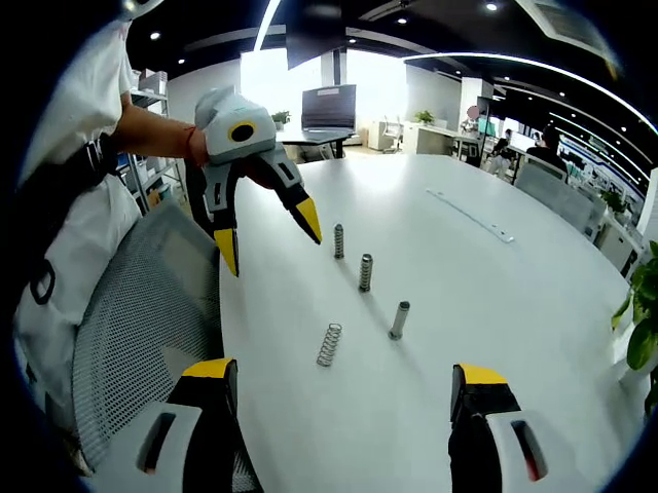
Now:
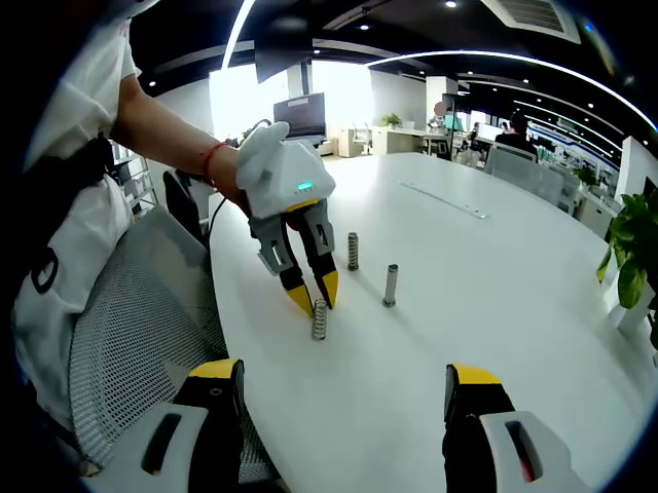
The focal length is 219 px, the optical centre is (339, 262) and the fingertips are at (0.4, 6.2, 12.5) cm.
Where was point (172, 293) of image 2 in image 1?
[179, 287]
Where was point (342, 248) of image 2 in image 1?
[355, 264]
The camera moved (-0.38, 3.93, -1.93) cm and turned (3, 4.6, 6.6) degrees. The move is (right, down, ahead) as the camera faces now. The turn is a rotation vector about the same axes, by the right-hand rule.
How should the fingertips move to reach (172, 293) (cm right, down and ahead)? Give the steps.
Same point in image 1: (179, 287)
Lens distortion: too large to triangulate
Depth: about 24.0 cm
Right of the camera: about -23.6 cm
Down from the camera: about 4.4 cm
From the fingertips = (right, down, depth) - fingertips = (-23.6, 4.4, 24.0) - (0.4, 6.2, 12.5) = (-24.0, -1.8, 11.5) cm
Between the fingers? no
